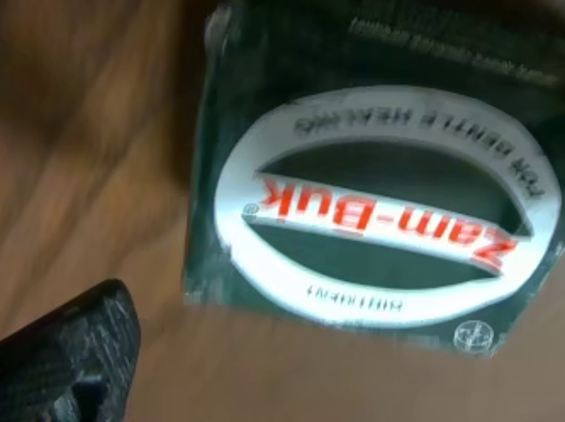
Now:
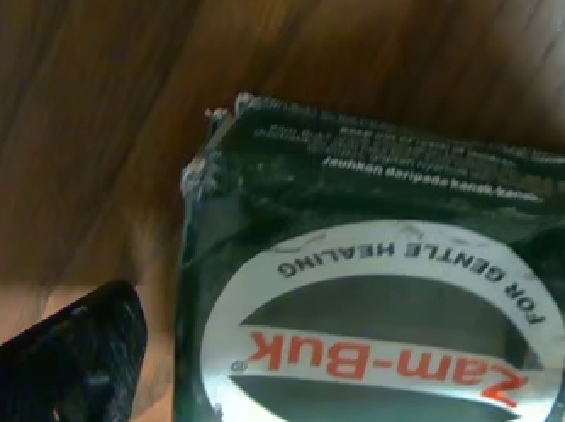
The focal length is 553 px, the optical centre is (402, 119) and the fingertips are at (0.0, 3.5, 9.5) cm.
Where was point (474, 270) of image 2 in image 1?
[485, 142]
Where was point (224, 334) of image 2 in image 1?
[239, 179]
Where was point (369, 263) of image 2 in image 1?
[385, 125]
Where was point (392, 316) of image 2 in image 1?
[400, 177]
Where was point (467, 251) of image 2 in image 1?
[481, 124]
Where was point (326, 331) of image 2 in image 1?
[336, 184]
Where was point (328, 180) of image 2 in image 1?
[353, 42]
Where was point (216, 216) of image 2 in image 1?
[239, 66]
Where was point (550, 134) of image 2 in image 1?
out of view
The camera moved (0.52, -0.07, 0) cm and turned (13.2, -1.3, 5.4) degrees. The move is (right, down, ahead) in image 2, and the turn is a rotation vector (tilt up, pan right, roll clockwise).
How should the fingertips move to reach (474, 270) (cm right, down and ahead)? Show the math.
Match in image 1: (485, 142)
Lens distortion: small
Corrected for the turn = (485, 142) rotated by (-13.2, 1.3, -5.4) degrees = (509, 264)
Disparity in x = 509 - 474 = 35 px
Pixels from centre = 509 - 402 = 107 px
Depth = (focal length · move right - pixels from centre · move ahead) / disparity = (553 · 0.52 - 107 · 0) / 35 = (287.56 - 0) / 35 = 287.56 / 35 = 8.2 cm
Right of the camera = (x - centre x) · depth / focal length = (474 - 402) · 8.2 / 553 = 1.1 cm
Down from the camera = (y - centre y) · depth / focal length = (270 - 119) · 8.2 / 553 = 2.2 cm
From the fingertips = (right, down, depth) - fingertips = (1.1, 2.2, 8.2) - (0.0, 3.5, 9.5) = (1.1, -1.3, -1.3) cm
Between the fingers? maybe
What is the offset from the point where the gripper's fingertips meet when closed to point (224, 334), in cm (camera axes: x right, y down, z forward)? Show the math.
Match in image 1: (239, 179)
Lens distortion: small
Corrected for the turn = (239, 179) rotated by (-13.2, 1.3, -5.4) degrees = (257, 328)
Disparity in x = 257 - 224 = 33 px
Pixels from centre = 257 - 402 = -145 px
Depth = (focal length · move right - pixels from centre · move ahead) / disparity = (553 · 0.52 - (-145) · 0) / 33 = (287.56 - 0) / 33 = 287.56 / 33 = 8.7 cm
Right of the camera = (x - centre x) · depth / focal length = (224 - 402) · 8.7 / 553 = -2.8 cm
Down from the camera = (y - centre y) · depth / focal length = (334 - 119) · 8.7 / 553 = 3.4 cm
From the fingertips = (right, down, depth) - fingertips = (-2.8, 3.4, 8.7) - (0.0, 3.5, 9.5) = (-2.8, -0.1, -0.8) cm
Between the fingers? maybe
